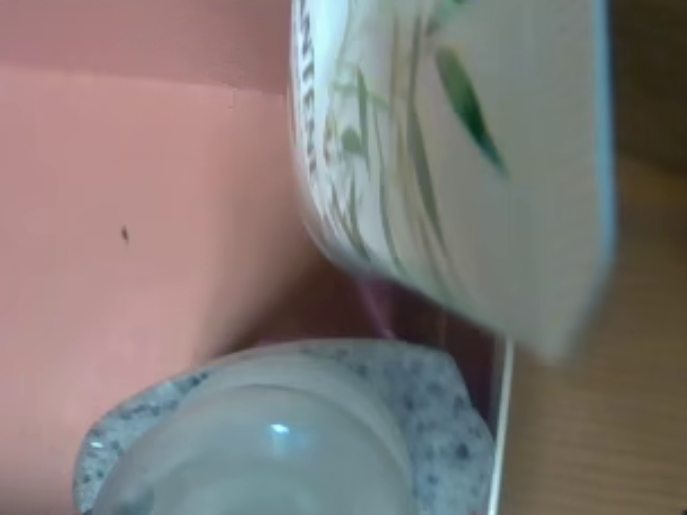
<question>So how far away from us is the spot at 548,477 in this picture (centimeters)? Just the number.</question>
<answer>23.5</answer>
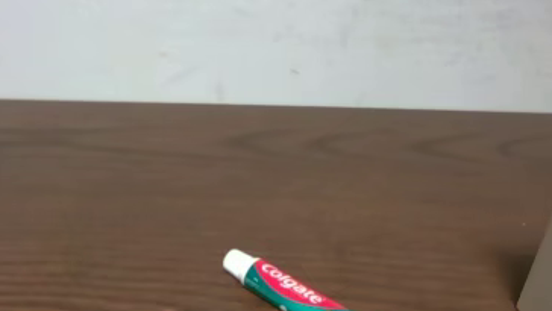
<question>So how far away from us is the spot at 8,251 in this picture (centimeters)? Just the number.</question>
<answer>37.0</answer>
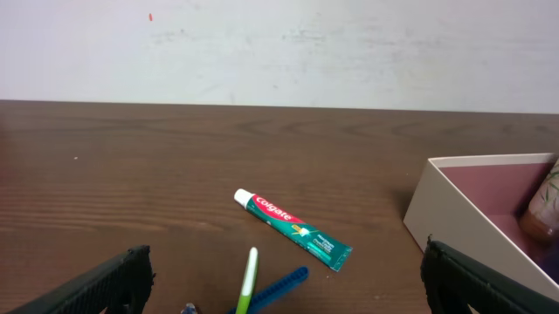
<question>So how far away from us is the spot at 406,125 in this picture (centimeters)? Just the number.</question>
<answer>56.4</answer>
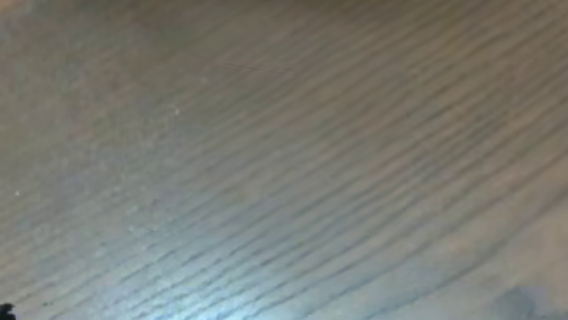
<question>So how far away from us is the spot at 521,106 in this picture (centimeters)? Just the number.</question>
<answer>22.1</answer>
